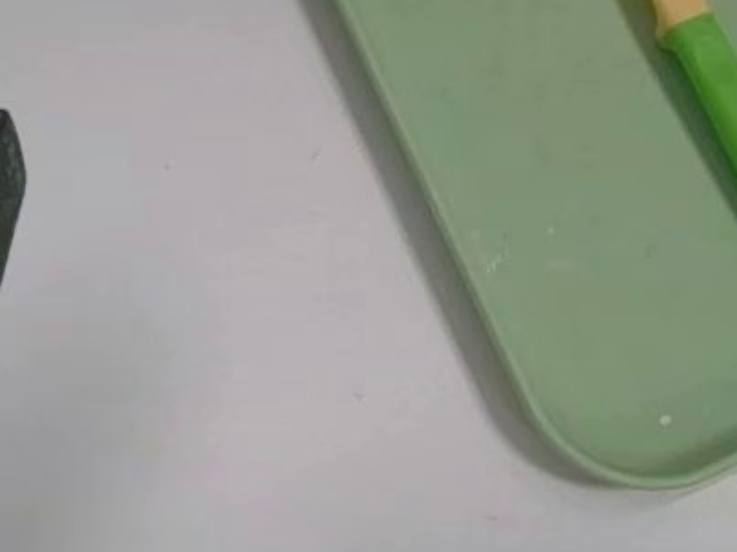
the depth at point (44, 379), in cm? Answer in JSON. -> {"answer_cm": 30.0}
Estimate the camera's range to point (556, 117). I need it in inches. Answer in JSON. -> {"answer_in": 12.7}
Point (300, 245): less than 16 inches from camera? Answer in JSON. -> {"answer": true}
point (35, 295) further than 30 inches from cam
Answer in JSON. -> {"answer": false}
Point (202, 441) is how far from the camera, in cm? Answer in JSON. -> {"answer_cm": 29.9}
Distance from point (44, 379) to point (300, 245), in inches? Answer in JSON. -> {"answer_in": 2.9}
